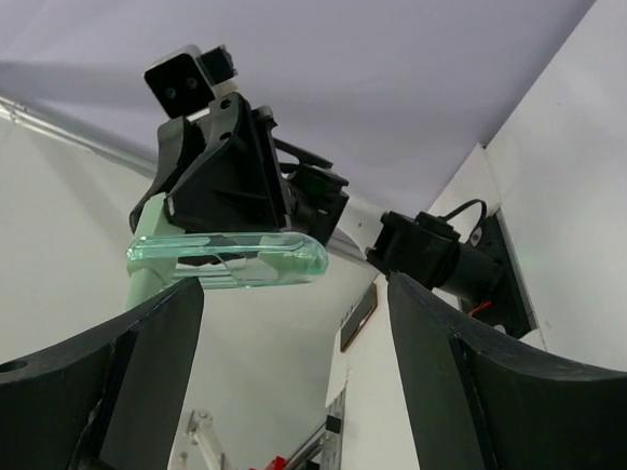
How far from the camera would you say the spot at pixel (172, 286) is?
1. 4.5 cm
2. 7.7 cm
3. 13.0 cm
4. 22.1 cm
3

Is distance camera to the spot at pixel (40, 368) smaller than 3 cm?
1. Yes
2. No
2

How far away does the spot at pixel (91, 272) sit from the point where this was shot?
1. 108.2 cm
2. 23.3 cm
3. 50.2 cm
1

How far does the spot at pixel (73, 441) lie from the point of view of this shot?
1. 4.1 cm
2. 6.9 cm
2

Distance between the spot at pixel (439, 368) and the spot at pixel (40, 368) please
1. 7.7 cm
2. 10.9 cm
1

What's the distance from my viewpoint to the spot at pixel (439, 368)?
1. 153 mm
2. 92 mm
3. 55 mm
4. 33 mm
2

